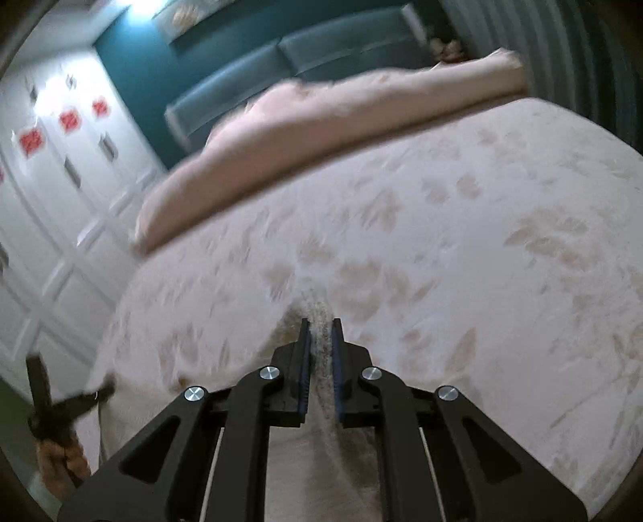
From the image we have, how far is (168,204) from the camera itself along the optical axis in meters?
0.752

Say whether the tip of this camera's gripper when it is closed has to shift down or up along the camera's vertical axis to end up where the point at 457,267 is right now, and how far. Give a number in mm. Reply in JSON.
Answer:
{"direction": "up", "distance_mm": 32}

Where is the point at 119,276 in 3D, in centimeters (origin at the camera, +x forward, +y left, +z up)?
(117.3, 126.9, -8.6)

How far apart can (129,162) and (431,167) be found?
6.993 feet

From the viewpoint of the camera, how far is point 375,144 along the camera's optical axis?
2.049ft

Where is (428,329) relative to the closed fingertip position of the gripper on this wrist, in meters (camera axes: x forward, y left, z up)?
(0.099, -0.107, -0.030)

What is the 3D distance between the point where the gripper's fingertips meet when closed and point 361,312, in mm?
158

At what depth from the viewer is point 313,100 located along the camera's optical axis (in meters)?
0.641

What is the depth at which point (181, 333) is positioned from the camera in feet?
1.296

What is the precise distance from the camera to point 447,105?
583 millimetres

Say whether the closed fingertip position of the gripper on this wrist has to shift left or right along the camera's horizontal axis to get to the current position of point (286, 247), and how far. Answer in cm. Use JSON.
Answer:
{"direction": "left", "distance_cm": 6.3}

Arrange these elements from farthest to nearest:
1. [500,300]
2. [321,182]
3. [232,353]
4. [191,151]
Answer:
1. [191,151]
2. [321,182]
3. [232,353]
4. [500,300]

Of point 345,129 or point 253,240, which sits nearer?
point 253,240

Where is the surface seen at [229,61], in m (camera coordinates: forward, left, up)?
(1.276, 0.677, 1.486)

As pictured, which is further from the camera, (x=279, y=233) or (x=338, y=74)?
(x=338, y=74)

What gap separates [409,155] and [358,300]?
395 mm

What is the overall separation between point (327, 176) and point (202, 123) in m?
1.425

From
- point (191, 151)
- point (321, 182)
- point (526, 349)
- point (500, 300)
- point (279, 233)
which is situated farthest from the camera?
point (191, 151)

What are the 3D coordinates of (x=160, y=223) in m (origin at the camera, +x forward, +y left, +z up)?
(0.778, 0.600, 0.150)

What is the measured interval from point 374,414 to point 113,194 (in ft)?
6.513

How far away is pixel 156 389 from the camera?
1.046 feet

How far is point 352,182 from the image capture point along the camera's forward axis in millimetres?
510

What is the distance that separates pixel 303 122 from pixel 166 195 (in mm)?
548

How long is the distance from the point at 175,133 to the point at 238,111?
54.6 centimetres

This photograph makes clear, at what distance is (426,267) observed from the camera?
0.283m

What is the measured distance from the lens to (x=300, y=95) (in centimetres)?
94.4

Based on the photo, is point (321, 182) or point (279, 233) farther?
point (321, 182)
